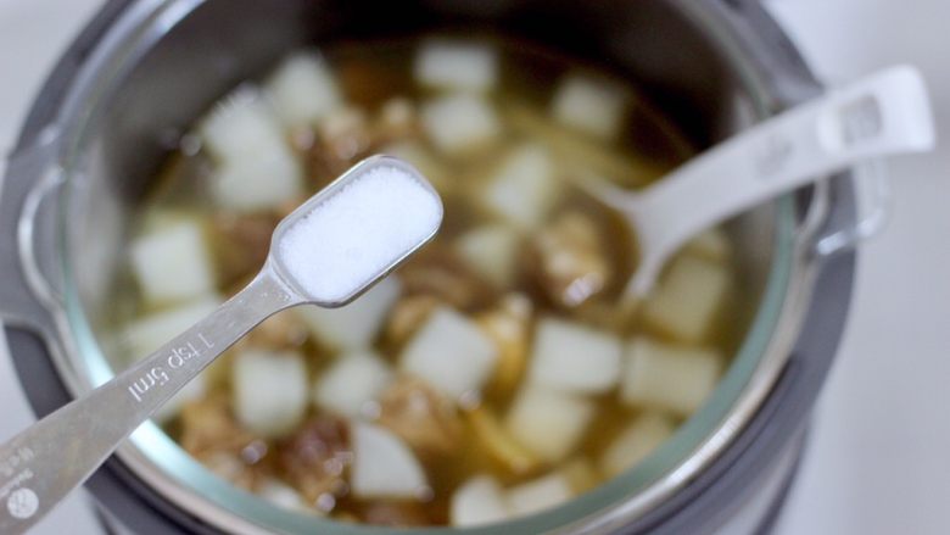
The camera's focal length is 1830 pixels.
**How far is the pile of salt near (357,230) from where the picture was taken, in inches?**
About 16.8 inches from the camera.

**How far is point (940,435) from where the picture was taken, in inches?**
About 22.8 inches from the camera.

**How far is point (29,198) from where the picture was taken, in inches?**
About 19.7 inches from the camera.

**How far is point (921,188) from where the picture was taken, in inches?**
About 24.3 inches from the camera.

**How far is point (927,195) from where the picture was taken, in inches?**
About 24.2 inches from the camera.

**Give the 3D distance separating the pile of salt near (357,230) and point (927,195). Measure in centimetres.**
It comes to 26.1 centimetres.

